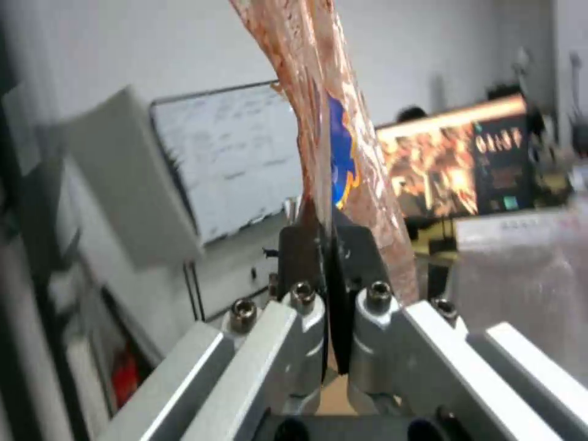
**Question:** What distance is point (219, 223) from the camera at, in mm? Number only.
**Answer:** 2791

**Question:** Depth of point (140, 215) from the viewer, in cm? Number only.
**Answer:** 142.8

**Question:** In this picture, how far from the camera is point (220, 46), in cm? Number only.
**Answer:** 300.1

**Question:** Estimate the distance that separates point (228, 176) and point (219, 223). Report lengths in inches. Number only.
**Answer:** 13.9

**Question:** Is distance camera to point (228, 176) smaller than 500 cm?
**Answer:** Yep.

